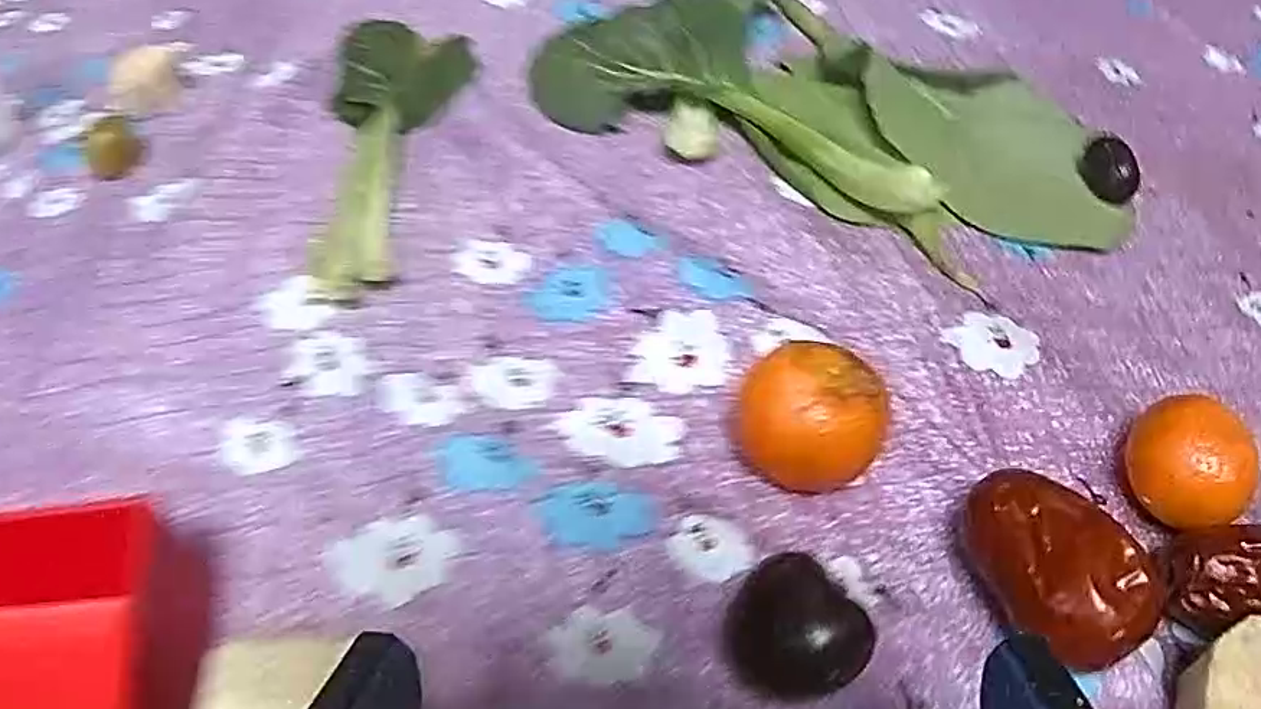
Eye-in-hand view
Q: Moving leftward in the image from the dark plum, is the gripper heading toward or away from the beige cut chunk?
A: toward
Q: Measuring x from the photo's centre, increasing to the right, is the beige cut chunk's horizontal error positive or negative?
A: negative
